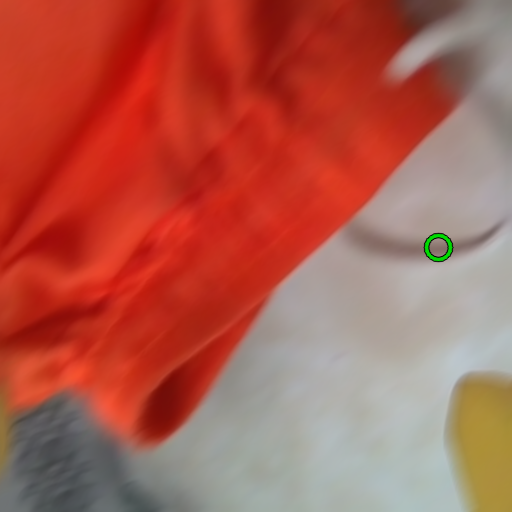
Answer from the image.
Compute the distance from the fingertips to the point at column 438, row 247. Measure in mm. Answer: Approximately 117mm.
